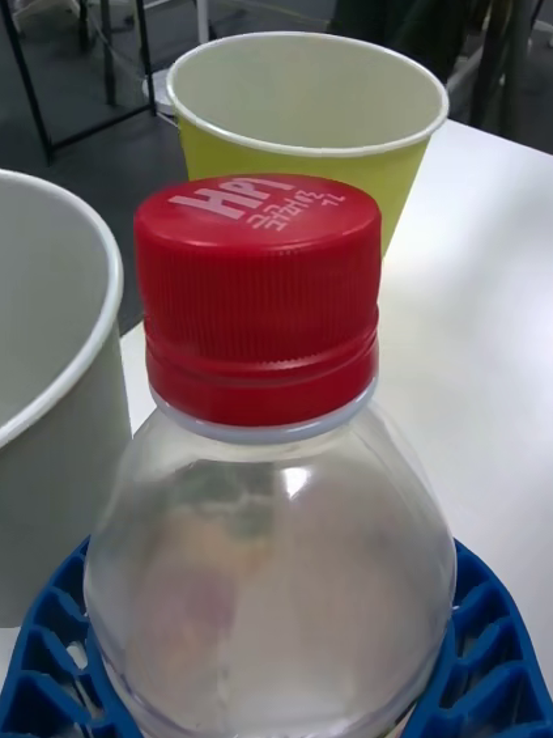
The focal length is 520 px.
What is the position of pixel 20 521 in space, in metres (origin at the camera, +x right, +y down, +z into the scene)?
(-0.119, 0.070, 0.238)

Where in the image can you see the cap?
[260,291]

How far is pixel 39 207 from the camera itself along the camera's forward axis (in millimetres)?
281

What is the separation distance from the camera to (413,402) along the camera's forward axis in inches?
18.90

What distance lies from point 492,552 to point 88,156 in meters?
2.20

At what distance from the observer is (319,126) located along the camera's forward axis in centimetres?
47.9

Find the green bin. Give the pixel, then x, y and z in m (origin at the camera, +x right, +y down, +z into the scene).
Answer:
(309, 134), at (0.031, -0.225, 0.486)

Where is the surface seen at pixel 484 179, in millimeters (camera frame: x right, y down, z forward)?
(304, -276, 740)

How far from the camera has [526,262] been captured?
0.62 meters

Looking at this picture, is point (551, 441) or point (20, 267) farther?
point (551, 441)

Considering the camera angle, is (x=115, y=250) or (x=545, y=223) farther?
(x=545, y=223)

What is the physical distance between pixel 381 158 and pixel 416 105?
0.11 metres

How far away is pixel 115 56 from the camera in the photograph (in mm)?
2687

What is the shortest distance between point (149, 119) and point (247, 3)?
1449mm

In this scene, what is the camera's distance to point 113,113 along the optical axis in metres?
2.34

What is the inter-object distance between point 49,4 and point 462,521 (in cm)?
374.6

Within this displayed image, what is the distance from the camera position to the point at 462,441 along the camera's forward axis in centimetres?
45.2

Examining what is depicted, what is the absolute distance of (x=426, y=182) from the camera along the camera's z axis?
0.73m

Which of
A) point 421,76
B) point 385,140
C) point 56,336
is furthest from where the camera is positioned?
point 385,140
